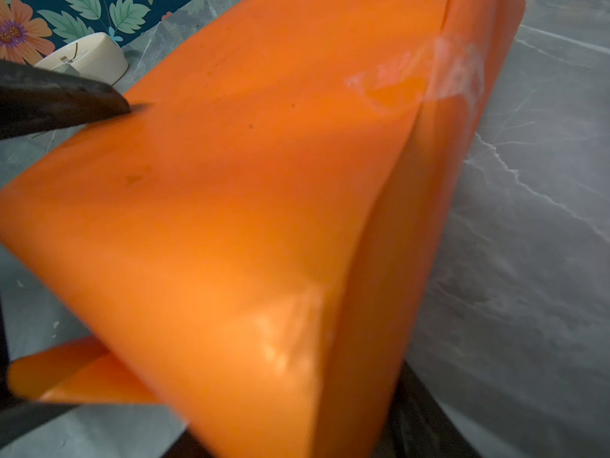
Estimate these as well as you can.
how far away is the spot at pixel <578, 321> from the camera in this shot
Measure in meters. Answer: 0.090 m
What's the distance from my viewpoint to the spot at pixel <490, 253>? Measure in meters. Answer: 0.111 m
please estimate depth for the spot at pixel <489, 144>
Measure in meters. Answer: 0.141 m
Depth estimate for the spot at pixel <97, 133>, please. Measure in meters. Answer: 0.095 m
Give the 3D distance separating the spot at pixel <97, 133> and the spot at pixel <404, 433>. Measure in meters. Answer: 0.132 m
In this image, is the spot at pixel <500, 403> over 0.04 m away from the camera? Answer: Yes
